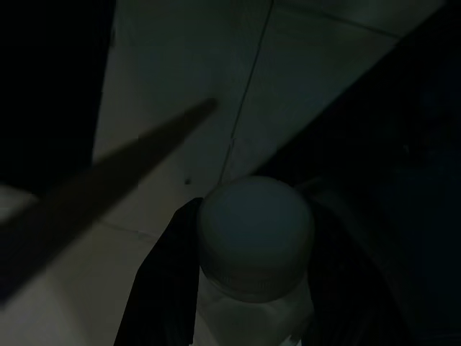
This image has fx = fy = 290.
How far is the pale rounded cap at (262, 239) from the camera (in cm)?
8.5
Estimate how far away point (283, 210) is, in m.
0.083
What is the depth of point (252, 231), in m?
0.079
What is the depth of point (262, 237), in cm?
7.8
